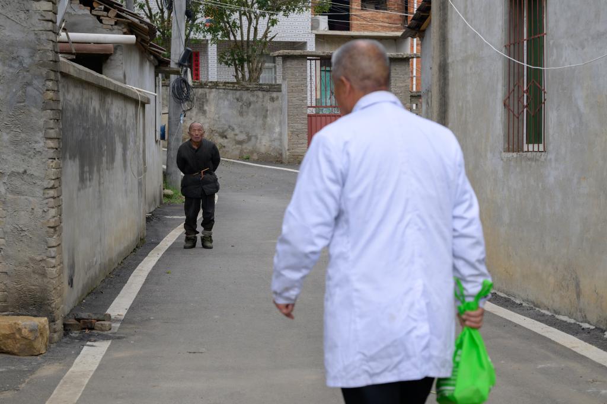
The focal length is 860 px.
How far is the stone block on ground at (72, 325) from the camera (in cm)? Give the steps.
Endpoints: (63, 324), (80, 324)
Physical span ≈ 14.6 cm
Apparent span = 80 − 63 = 17 px
Distance = focal length × physical span / apparent span = 860 × 14.6 / 17 = 738.6 cm
